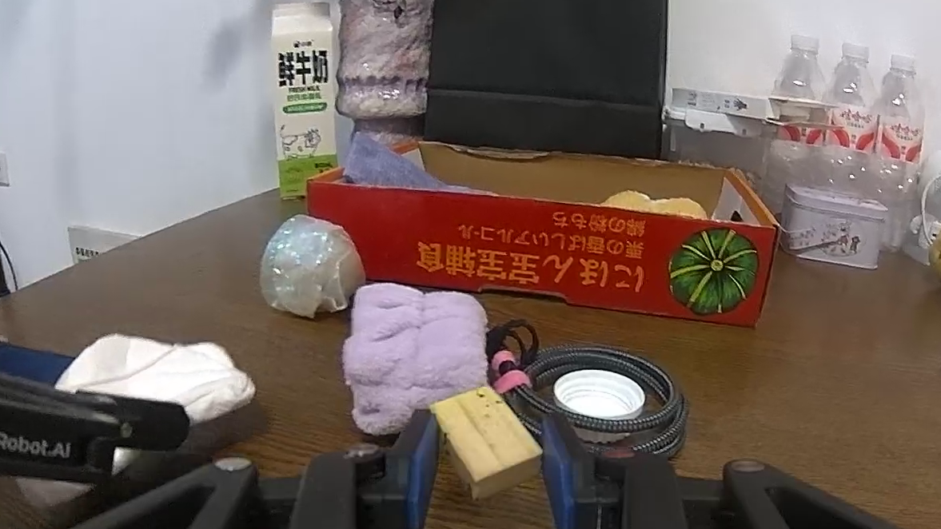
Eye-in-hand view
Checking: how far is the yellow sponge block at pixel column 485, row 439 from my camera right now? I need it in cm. 14.6 cm
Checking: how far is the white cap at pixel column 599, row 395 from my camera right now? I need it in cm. 25.9 cm
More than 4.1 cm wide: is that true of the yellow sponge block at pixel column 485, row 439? Nope
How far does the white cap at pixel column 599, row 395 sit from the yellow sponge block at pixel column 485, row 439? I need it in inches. 4.9 in
